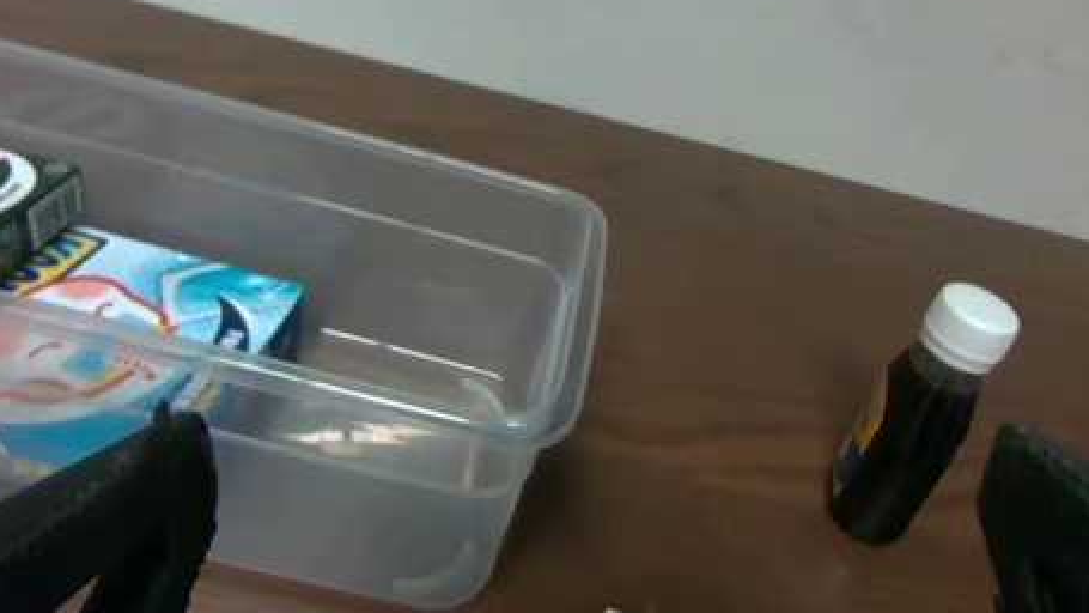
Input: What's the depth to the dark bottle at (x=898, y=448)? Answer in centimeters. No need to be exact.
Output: roughly 30 cm
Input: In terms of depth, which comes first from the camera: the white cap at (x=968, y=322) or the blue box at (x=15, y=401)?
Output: the blue box
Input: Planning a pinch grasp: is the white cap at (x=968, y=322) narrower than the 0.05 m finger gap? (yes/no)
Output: yes
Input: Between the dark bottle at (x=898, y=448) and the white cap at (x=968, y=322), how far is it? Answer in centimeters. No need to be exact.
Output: roughly 6 cm
